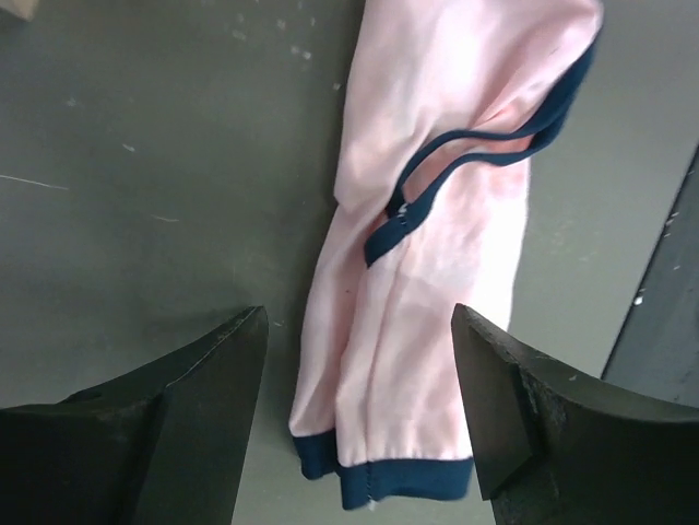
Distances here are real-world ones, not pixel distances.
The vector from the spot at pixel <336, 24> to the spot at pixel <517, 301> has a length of 142mm.
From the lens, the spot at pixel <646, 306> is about 237mm away.
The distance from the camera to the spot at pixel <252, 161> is 146mm.
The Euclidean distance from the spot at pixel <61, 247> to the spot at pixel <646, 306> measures 277mm.
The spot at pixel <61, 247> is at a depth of 129mm.
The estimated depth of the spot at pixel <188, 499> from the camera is 84mm.
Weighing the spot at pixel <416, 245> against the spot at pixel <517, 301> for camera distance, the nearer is the spot at pixel <416, 245>.
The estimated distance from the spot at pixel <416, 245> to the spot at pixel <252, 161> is 63mm.
